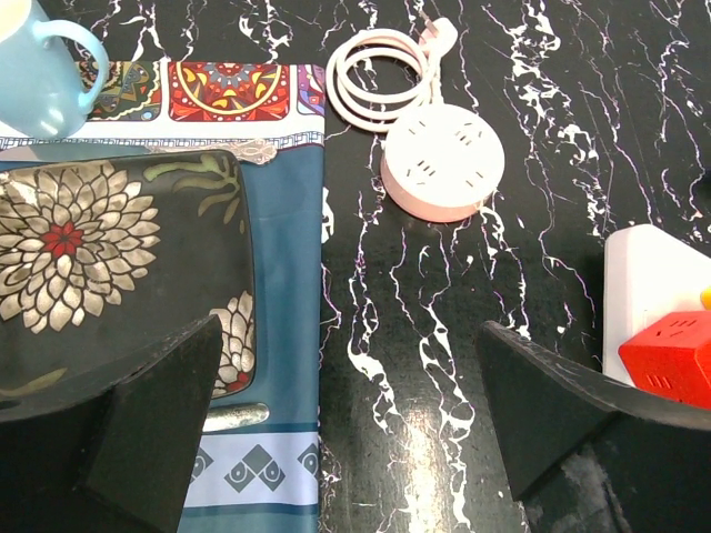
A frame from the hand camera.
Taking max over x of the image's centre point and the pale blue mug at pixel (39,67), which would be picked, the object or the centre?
the centre
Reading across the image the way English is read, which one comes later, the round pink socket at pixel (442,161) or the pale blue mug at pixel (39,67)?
the round pink socket
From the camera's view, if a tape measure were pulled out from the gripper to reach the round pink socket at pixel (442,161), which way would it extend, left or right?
right
